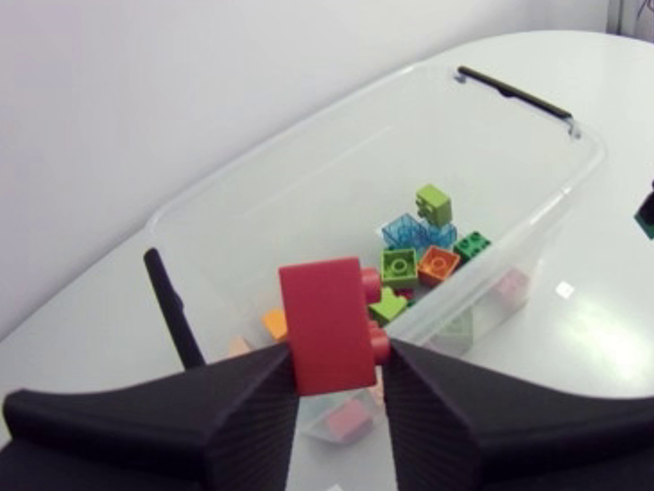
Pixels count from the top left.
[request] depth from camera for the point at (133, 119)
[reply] 48.4 cm
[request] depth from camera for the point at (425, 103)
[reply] 33.9 cm
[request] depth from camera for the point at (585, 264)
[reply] 35.2 cm
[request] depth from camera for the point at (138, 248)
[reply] 54.2 cm
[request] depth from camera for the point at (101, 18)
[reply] 38.3 cm
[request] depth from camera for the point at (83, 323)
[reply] 47.7 cm
